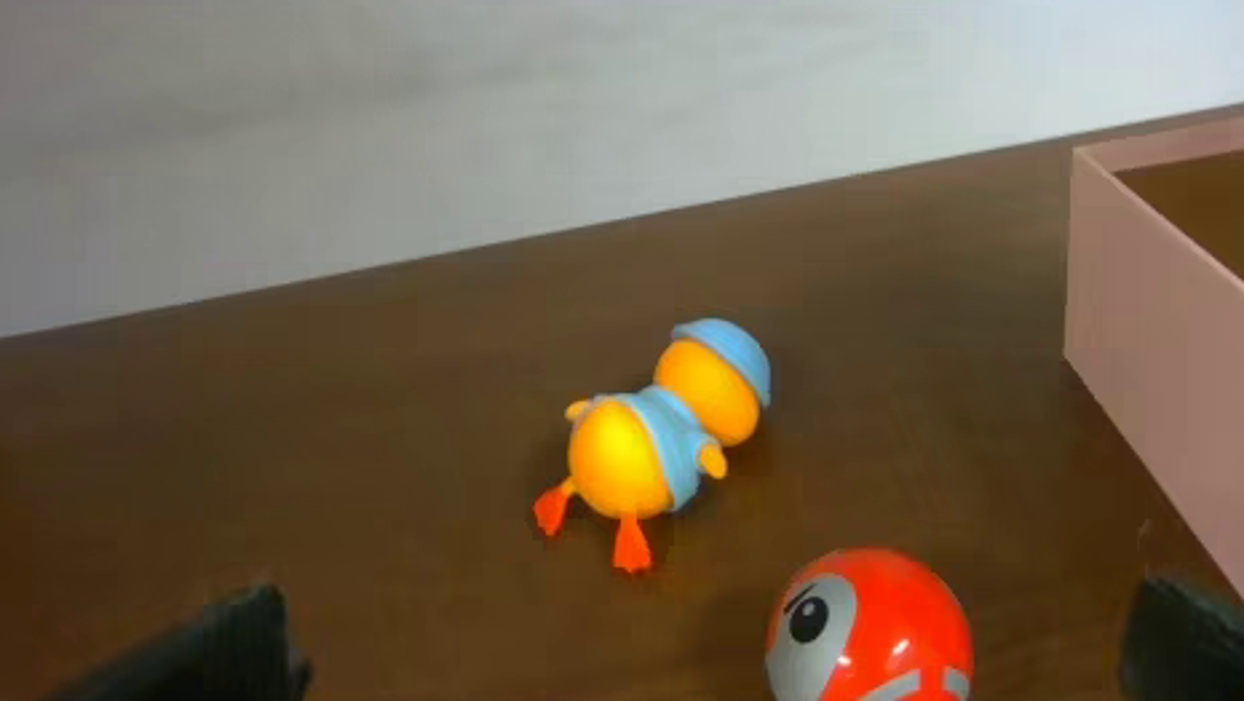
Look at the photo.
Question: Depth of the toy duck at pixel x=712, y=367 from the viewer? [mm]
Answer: roughly 373mm

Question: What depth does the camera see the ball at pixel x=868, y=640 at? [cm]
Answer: roughly 22.6cm

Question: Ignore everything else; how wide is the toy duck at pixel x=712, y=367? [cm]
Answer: roughly 5.4cm

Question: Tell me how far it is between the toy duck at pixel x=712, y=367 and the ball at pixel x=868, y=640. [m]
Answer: roughly 0.165m

